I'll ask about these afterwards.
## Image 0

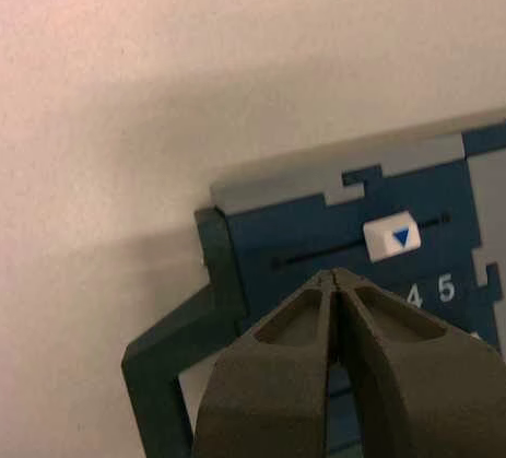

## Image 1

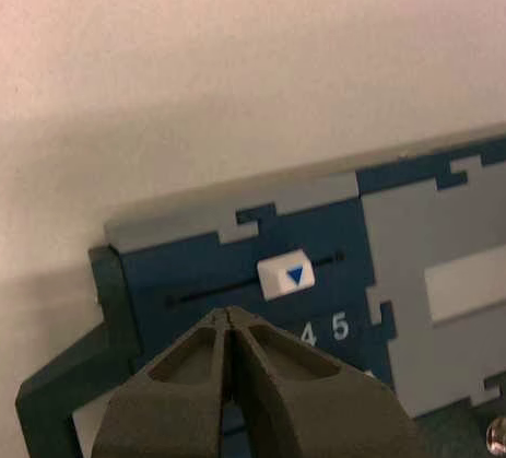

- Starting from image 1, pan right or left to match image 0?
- left
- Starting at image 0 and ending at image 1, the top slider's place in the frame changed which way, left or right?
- left
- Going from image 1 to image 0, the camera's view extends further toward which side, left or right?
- left
